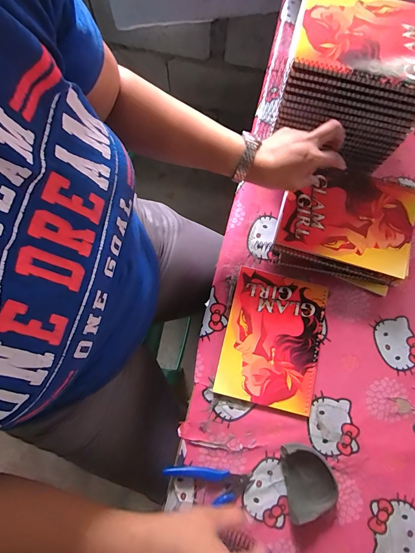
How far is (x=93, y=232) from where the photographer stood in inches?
10.10

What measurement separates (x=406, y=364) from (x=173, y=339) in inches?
32.67

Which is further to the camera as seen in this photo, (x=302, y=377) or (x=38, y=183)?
(x=302, y=377)

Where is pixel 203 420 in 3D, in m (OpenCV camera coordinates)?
(-0.005, 0.208, 0.438)

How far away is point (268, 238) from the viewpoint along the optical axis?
50.6 centimetres

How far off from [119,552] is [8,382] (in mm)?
208

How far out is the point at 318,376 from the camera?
457 millimetres

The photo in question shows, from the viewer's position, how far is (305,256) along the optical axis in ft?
1.488

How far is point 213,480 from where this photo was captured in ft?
1.377

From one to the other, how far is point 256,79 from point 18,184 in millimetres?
1113

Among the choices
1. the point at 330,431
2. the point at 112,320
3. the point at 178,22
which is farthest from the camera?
the point at 178,22

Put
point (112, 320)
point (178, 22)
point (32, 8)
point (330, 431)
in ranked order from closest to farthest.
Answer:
point (32, 8), point (112, 320), point (330, 431), point (178, 22)

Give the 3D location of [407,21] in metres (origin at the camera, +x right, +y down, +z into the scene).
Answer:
(0.271, -0.346, 0.393)

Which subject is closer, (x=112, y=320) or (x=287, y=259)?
(x=112, y=320)

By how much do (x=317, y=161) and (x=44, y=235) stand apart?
340 mm

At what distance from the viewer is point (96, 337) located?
28.5 centimetres

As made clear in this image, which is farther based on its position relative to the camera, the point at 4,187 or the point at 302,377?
the point at 302,377

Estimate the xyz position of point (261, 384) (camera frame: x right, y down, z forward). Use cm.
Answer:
(8.0, 16.0, 44.8)

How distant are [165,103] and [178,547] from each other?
0.495m

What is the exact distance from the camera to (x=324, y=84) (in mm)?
395

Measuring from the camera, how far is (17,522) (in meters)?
0.289

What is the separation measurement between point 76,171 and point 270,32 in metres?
1.004

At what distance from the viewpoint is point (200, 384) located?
1.478ft
